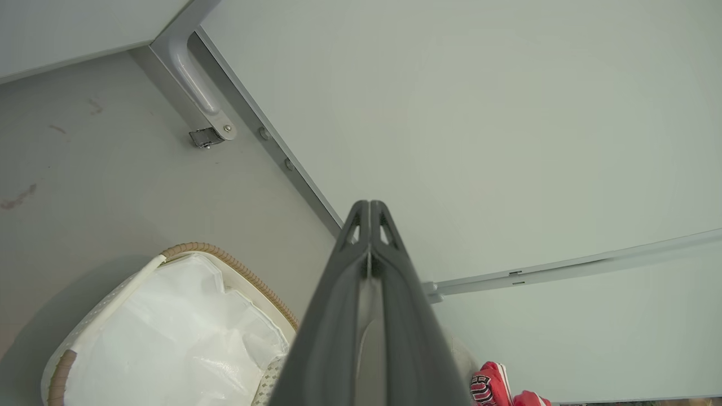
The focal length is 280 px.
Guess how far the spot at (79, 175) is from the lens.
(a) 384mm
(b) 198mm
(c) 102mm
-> a
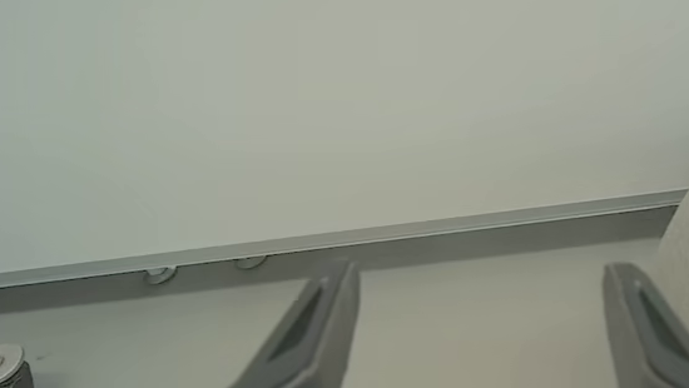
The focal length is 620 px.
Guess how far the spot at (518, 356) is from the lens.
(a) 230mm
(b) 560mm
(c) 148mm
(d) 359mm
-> b
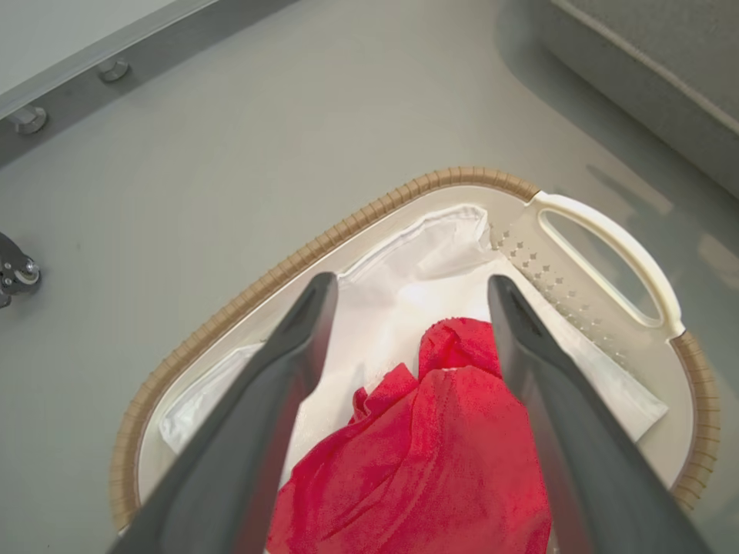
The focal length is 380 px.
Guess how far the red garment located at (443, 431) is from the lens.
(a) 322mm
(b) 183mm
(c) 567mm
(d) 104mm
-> b
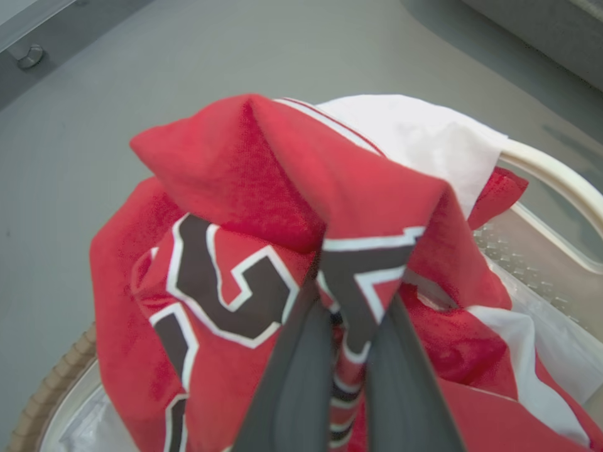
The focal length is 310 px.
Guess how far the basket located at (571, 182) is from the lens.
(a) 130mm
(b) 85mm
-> a
